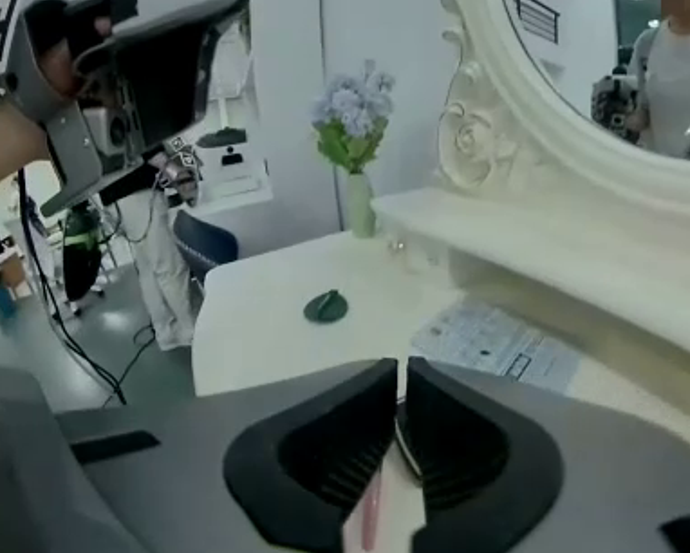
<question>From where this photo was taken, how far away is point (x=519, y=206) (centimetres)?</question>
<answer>Roughly 29.7 cm.</answer>
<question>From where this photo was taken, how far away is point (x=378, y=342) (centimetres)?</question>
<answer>Roughly 29.1 cm.</answer>
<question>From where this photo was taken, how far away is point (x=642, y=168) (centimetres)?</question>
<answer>Roughly 13.8 cm.</answer>
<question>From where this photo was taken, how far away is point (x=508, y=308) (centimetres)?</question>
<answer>Roughly 28.2 cm.</answer>
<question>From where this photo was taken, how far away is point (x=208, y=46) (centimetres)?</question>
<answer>Roughly 13.9 cm.</answer>
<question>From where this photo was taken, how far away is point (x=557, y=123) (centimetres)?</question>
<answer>Roughly 20.0 cm.</answer>
